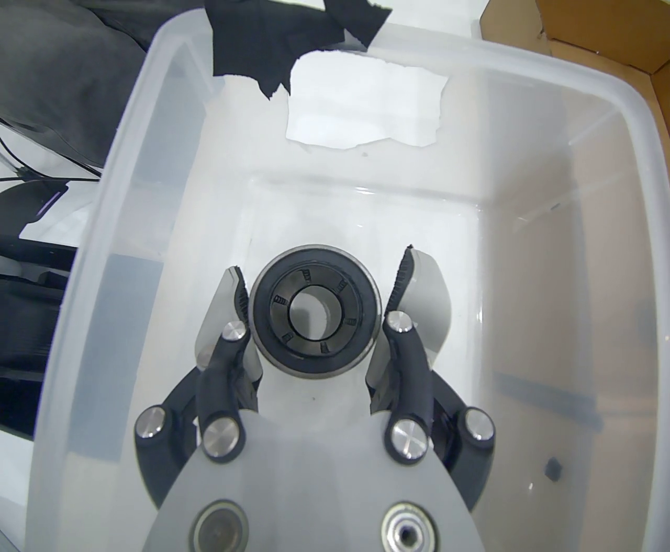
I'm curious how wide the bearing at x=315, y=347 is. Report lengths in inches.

2.0 inches

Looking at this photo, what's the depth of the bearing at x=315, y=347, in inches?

3.8 inches

